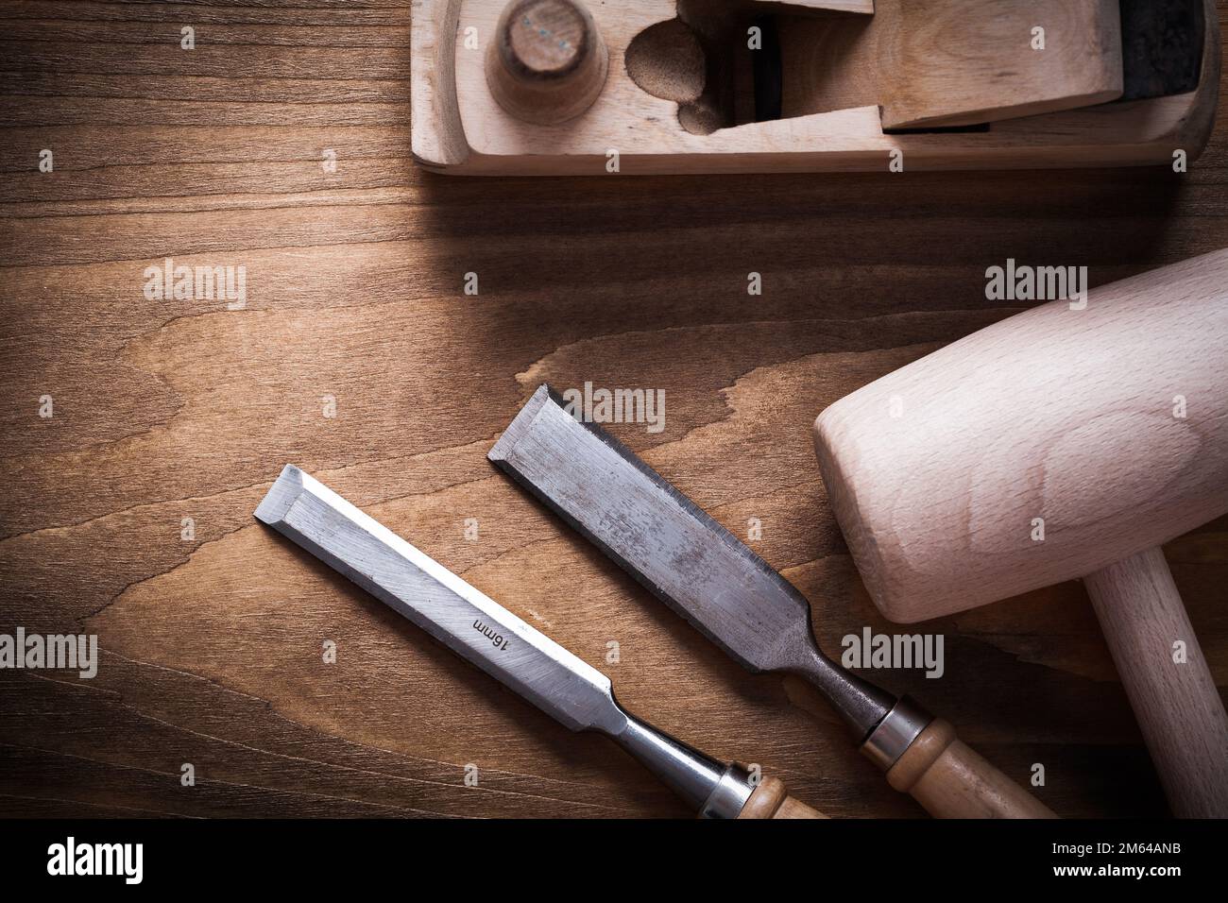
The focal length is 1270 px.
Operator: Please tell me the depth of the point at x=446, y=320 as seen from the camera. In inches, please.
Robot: 14.0
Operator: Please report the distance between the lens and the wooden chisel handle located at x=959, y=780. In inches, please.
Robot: 12.9
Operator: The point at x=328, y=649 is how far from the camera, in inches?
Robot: 13.8
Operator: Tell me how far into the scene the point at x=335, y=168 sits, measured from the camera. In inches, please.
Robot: 14.0
